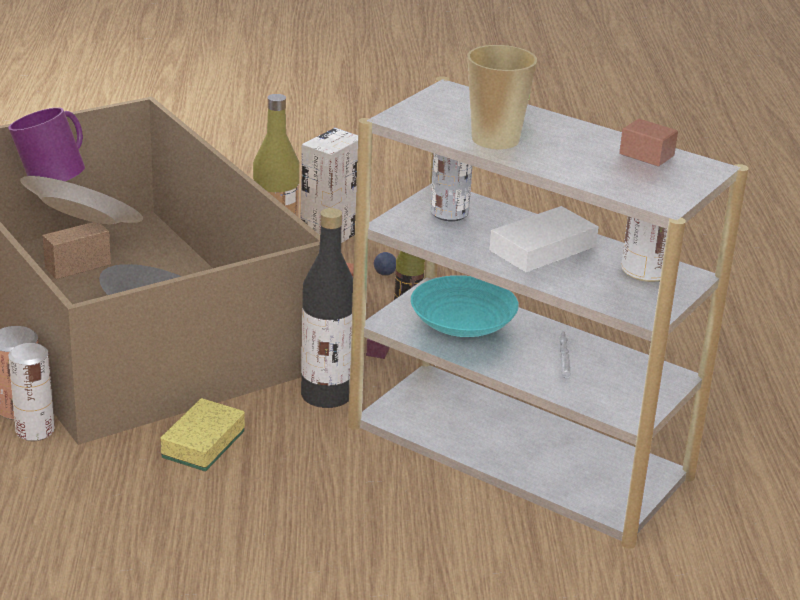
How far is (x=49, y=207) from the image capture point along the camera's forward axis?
267.6 centimetres

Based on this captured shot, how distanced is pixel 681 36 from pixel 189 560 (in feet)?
7.119

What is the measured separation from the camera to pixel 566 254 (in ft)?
6.701

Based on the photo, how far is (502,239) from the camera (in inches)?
79.70

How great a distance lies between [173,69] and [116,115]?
2.423 ft

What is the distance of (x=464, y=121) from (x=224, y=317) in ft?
1.522

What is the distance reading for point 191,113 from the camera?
3185mm

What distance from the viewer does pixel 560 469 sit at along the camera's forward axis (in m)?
2.164

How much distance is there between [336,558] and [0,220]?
3.225 feet

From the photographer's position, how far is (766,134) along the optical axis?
3224 mm

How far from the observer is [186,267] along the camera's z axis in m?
2.629

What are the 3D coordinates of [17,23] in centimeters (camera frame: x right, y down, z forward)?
(-87.3, -63.1, 357.6)

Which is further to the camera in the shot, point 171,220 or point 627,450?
point 171,220

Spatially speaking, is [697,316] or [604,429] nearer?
[604,429]

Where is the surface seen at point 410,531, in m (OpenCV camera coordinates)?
(0.014, 0.303, 2.055)

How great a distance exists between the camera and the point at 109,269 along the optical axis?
2476mm
